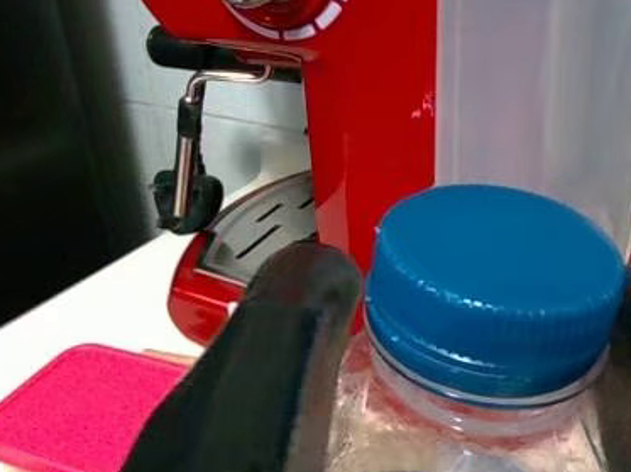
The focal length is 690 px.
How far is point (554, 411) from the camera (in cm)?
8.2
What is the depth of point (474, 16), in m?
0.25
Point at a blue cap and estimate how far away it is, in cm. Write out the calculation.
Position in the image: (494, 293)
Edges: (373, 270), (613, 320)
Apparent size = sqrt((613 - 373)**2 + (320 - 270)**2) = 245 px
Actual size ~ 2.9 cm
Distance = focal length * actual size / apparent size = 690 * 2.9 / 245 = 8.2 cm
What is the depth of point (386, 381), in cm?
8.4
